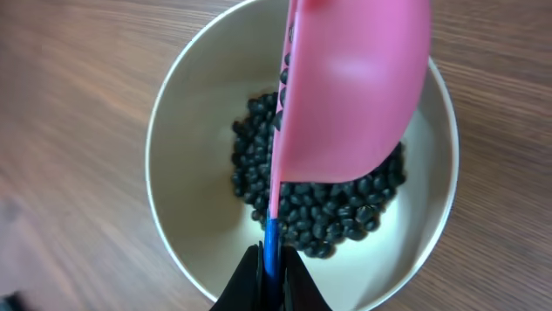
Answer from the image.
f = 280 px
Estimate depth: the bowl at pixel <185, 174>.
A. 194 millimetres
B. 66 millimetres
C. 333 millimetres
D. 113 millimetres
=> A. 194 millimetres
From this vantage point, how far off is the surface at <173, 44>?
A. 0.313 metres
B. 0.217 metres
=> A. 0.313 metres
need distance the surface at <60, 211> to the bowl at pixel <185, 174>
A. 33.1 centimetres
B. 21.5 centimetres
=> A. 33.1 centimetres
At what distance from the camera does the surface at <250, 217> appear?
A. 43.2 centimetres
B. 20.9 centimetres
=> B. 20.9 centimetres
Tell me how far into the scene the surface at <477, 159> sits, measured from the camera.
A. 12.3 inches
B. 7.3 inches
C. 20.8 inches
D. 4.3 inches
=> B. 7.3 inches
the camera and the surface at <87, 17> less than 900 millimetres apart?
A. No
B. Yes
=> B. Yes
